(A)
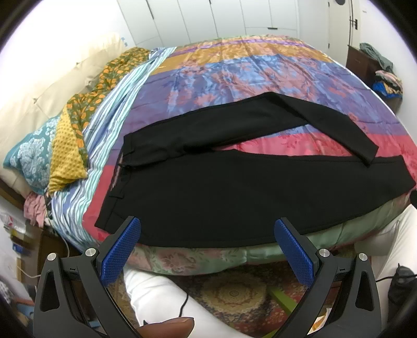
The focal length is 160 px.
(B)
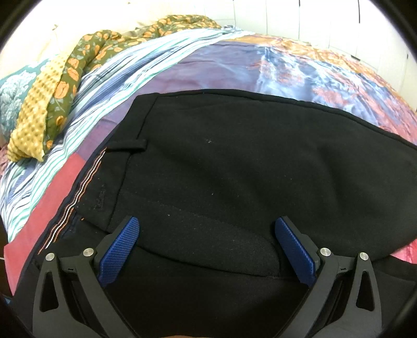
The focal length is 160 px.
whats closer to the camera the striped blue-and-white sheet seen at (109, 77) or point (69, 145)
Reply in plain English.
point (69, 145)
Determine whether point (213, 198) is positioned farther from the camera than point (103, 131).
No
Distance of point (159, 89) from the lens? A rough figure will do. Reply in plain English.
It's about 239 millimetres away.
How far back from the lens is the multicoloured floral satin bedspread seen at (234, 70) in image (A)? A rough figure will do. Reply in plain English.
Approximately 656 millimetres.
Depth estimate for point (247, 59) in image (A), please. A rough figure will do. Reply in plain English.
729 millimetres or so.
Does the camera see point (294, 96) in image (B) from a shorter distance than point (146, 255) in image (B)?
No
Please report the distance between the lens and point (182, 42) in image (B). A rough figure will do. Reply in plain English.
About 424 millimetres from the camera.
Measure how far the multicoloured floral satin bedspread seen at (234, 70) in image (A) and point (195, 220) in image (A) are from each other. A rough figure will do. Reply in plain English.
It comes to 701 millimetres.
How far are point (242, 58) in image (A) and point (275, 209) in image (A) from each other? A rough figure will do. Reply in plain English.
roughly 879 millimetres
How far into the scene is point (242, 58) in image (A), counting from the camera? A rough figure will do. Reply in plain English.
Roughly 752 millimetres.
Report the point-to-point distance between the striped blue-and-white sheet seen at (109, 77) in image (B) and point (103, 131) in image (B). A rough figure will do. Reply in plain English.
Approximately 241 millimetres.
